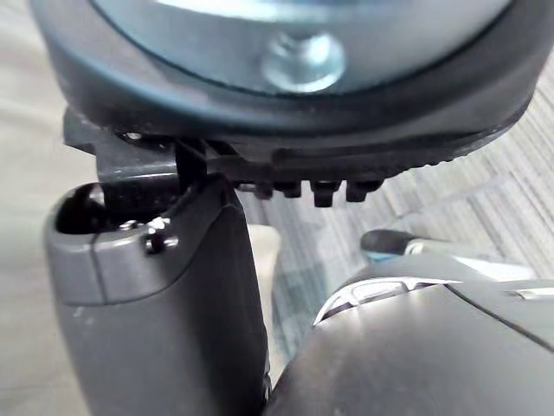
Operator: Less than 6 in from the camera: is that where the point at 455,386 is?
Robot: Yes
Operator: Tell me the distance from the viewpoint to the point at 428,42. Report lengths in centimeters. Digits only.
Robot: 4.5
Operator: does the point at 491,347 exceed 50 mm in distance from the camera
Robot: Yes
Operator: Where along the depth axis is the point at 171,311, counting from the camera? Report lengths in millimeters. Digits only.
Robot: 50
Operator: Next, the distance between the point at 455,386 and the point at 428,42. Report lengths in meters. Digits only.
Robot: 0.096
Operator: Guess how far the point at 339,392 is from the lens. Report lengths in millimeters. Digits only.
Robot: 82
